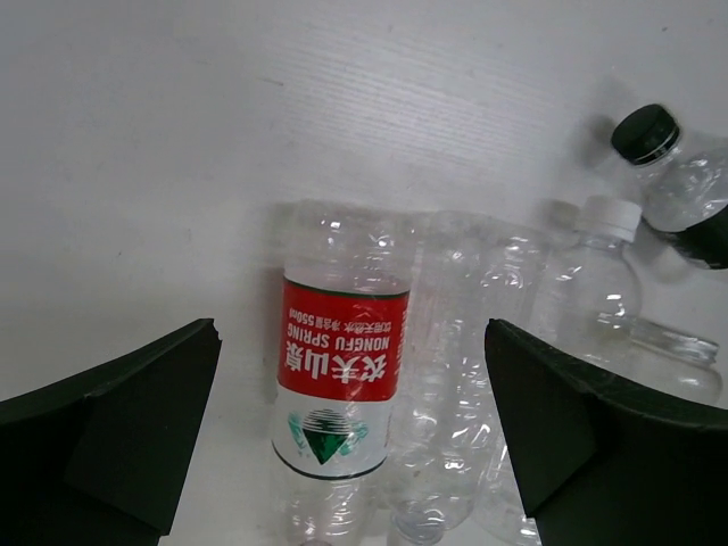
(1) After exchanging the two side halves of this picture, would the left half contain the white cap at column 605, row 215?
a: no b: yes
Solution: b
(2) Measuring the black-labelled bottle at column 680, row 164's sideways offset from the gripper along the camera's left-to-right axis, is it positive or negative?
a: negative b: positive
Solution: b
